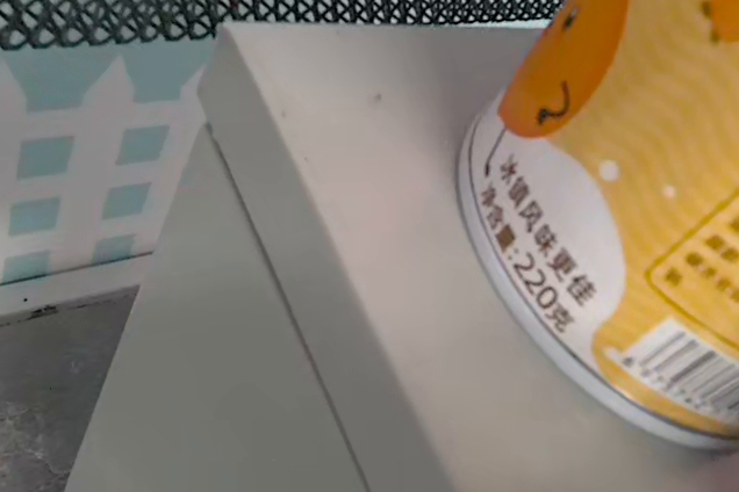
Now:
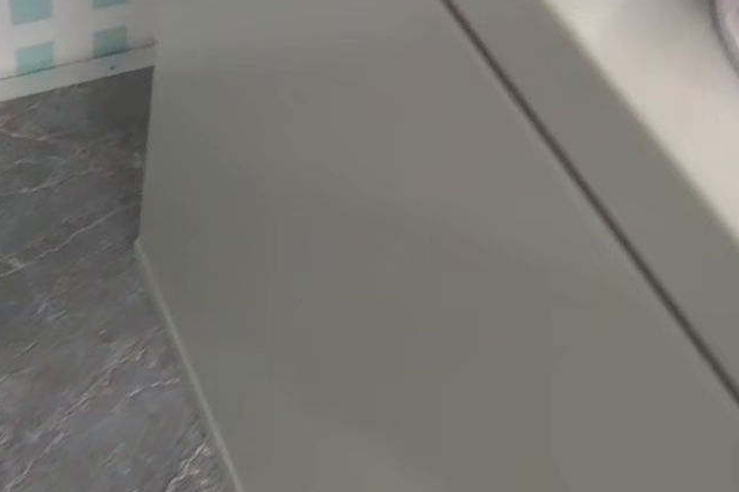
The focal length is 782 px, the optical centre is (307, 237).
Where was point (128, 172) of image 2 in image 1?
[27, 465]
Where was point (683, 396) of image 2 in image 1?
out of view
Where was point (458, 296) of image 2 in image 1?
out of view
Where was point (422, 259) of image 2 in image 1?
out of view
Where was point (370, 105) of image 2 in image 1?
out of view
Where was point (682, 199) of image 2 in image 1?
out of view
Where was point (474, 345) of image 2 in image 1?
out of view
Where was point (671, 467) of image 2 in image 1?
out of view
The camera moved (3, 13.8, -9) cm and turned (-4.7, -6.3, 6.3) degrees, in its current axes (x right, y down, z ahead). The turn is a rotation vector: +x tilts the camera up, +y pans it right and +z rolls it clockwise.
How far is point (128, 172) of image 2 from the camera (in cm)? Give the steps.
Same point in image 1: (27, 465)
Lens distortion: small, but non-square pixels can throw off triangulation
Depth ≈ 54.4 cm
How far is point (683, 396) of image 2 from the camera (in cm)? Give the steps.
Same point in image 1: out of view, so can't triangulate
Depth ≈ 14.7 cm
